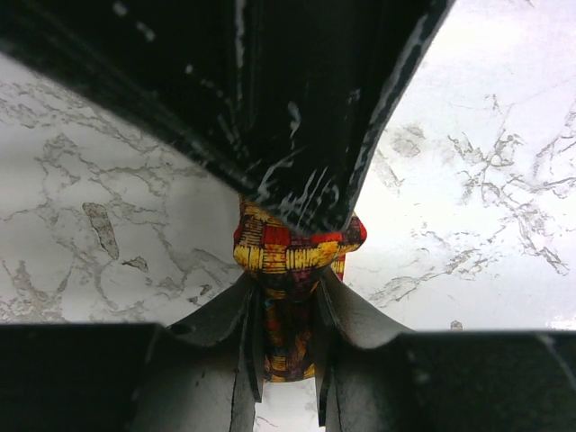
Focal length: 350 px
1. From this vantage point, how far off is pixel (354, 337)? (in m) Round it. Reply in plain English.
I'd say 0.07 m.
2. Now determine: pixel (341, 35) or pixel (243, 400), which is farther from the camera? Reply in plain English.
Looks like pixel (243, 400).
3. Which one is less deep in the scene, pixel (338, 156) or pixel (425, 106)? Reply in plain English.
Pretty sure it's pixel (338, 156).
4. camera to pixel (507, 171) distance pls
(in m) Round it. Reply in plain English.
Roughly 0.15 m.
